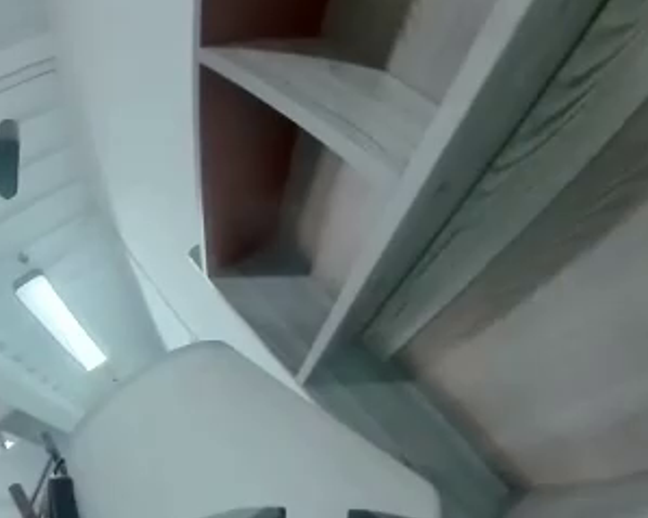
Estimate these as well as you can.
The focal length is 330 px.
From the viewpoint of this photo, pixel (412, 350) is 393 mm away.
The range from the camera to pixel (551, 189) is 214 mm.
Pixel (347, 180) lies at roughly 371 mm from the camera.
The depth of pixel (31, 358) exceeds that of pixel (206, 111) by 1843 mm.
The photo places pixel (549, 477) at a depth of 299 mm.
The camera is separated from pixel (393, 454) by 362 mm.
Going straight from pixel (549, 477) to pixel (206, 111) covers 547 mm.
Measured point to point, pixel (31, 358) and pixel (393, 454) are 3153 mm apart.
